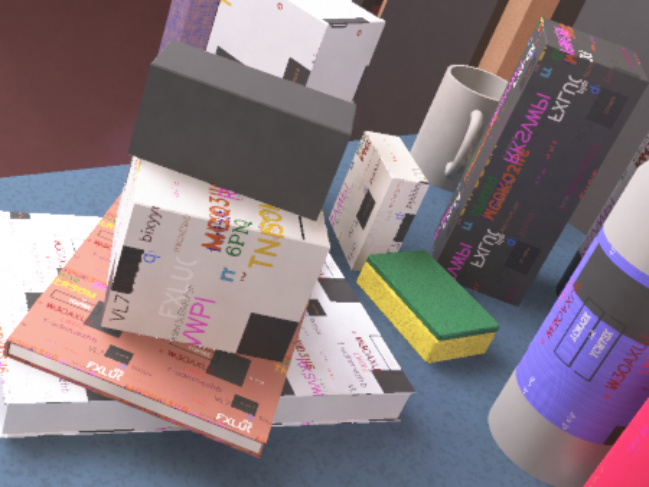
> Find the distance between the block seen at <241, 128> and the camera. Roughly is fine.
45 centimetres.
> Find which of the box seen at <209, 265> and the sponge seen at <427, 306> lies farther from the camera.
The sponge.
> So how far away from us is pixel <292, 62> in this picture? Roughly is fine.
61 centimetres.
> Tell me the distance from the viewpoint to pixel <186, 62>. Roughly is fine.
46 centimetres.
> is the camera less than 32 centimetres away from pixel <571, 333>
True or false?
False.
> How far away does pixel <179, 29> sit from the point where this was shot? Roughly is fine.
233 centimetres.
